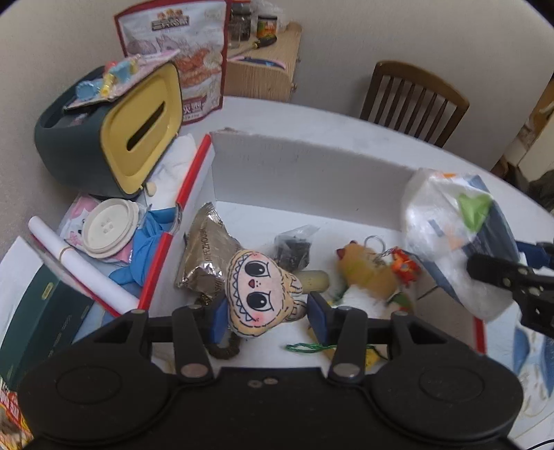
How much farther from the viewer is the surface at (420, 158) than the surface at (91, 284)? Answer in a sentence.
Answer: The surface at (420, 158) is more remote from the camera than the surface at (91, 284) by 208 millimeters.
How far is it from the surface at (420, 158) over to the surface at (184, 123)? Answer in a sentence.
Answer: The 3D distance between the surface at (420, 158) and the surface at (184, 123) comes to 458 millimeters.
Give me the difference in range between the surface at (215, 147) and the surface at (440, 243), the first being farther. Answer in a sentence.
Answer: Depth-wise, the surface at (215, 147) exceeds the surface at (440, 243) by 113 millimeters.
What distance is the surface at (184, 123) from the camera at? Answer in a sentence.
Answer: From where the picture was taken, the surface at (184, 123) is about 412 millimeters away.
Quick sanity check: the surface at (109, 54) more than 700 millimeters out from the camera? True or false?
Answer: False.
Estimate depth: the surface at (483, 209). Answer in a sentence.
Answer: From the viewpoint of this photo, the surface at (483, 209) is 131 millimeters away.
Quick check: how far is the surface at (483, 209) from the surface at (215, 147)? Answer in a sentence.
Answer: From the surface at (483, 209) to the surface at (215, 147) it is 252 millimeters.
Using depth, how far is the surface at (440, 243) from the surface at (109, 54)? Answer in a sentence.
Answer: The real-world distance between the surface at (440, 243) and the surface at (109, 54) is approximately 573 millimeters.
